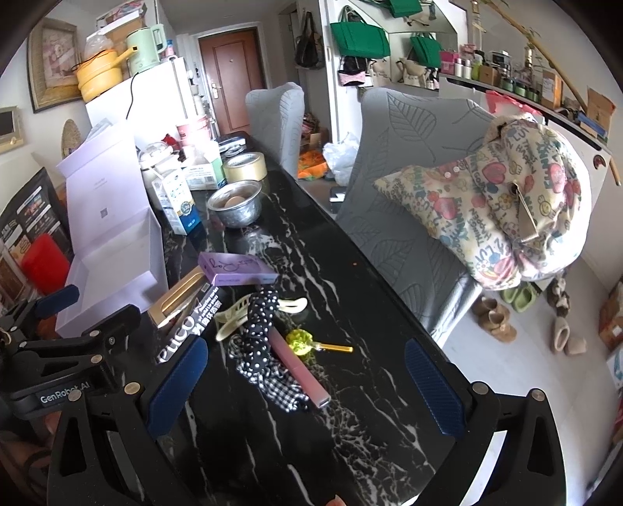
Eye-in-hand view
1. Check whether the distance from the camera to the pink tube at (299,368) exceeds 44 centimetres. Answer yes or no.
No.
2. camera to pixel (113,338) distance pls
10.7 centimetres.
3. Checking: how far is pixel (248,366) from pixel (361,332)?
12.6 centimetres.
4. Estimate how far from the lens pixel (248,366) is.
19.2 centimetres.
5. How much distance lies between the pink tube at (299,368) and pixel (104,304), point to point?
28.8 centimetres.
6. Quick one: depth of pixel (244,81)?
286.7 centimetres.
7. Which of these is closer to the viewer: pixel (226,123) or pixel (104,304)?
Pixel (104,304).
